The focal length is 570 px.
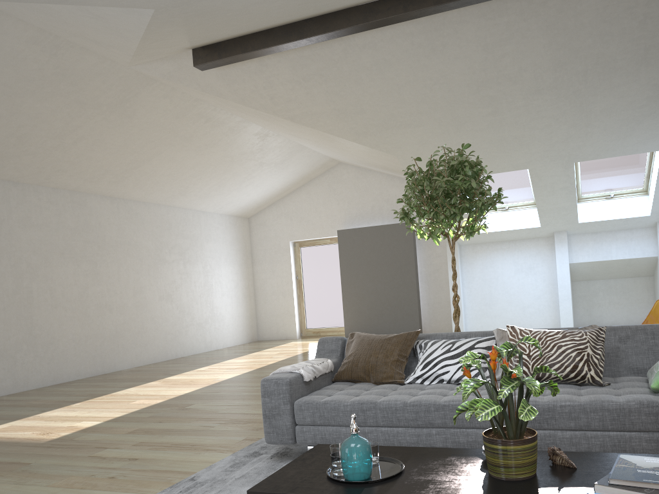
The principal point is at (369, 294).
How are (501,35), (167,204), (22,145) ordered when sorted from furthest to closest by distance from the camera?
(167,204), (22,145), (501,35)

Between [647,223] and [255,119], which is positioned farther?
[647,223]

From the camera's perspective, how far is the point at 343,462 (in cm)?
208

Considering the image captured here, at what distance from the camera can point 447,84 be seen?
6353 millimetres

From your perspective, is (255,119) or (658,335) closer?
(658,335)

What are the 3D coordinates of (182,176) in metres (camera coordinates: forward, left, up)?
(9.51, 3.11, 1.96)

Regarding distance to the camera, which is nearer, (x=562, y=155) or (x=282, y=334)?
(x=562, y=155)

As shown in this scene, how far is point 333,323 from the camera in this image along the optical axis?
12467mm

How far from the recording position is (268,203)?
12496mm

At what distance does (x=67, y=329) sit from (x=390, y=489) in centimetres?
761

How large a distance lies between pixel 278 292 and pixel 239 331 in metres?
1.24

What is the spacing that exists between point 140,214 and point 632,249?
823 cm

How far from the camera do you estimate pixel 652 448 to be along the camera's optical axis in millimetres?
2663

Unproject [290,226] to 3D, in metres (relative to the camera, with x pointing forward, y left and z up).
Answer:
(12.51, 1.72, 1.50)

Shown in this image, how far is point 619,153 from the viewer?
739 centimetres

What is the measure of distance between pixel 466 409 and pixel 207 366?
23.7 ft

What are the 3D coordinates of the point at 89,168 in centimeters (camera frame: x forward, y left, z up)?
(806, 394, 177)

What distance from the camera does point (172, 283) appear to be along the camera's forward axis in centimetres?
1034

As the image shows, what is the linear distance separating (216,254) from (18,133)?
518 cm

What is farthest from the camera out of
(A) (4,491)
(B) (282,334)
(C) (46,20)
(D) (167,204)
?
(B) (282,334)

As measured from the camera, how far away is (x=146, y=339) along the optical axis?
963cm

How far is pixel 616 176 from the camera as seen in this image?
28.3 feet

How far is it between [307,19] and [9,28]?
8.90 ft
